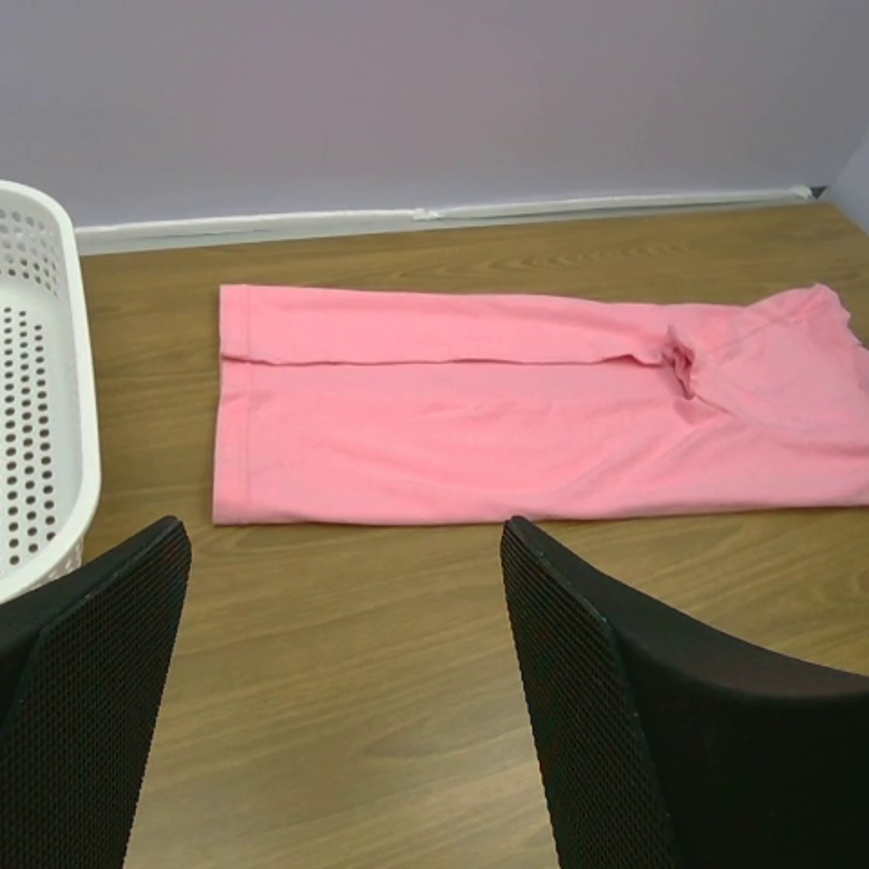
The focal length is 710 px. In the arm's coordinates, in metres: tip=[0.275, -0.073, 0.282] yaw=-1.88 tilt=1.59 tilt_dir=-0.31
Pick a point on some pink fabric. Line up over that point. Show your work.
Pink fabric: at (379, 408)
Going straight down, the gripper lands at: (289, 823)
Gap right in the image ≈ 0.048 m
Gap up in the image ≈ 0.285 m
Image right, in the arm's axes = (cos(yaw), sin(yaw)) = (cos(-1.88), sin(-1.88)) = (-0.304, -0.953)
Image up, in the arm's axes = (-sin(yaw), cos(yaw)) = (0.953, -0.304)
Move = gap right × image right + gap up × image up = 0.048 × (-0.304, -0.953) + 0.285 × (0.953, -0.304) = (0.257, -0.132) m
Goal = tip + move = (0.275, -0.073) + (0.257, -0.132) = (0.532, -0.205) m
Length of the move = √(0.257² + (-0.132)²) = 0.289 m
Lined up before the move (within 0.02 m)? 0.289 ≥ 0.02, so no
